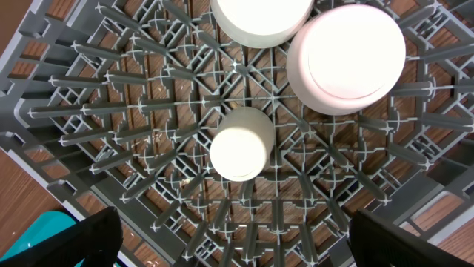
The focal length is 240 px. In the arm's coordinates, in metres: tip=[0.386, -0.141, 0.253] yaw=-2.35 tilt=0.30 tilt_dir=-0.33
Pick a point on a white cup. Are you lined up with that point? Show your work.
White cup: pixel (244, 139)
Spot straight below the gripper: (255, 146)
Gap right in the picture ~ -0.010 m
Gap up in the picture ~ 0.006 m
Picture right, in the arm's axes = (cos(yaw), sin(yaw)) = (cos(-2.35), sin(-2.35)) = (-0.703, -0.711)
Picture up, in the arm's axes = (-sin(yaw), cos(yaw)) = (0.711, -0.703)
Move = gap right * picture right + gap up * picture up = -0.010 * (-0.703, -0.711) + 0.006 * (0.711, -0.703) = (0.011, 0.003) m
Target = tip + move = (0.386, -0.141) + (0.011, 0.003) = (0.397, -0.138) m
Length of the move = sqrt(0.011**2 + 0.003**2) = 0.011 m
Lined up (within 0.02 m)? 0.011 < 0.02, so yes
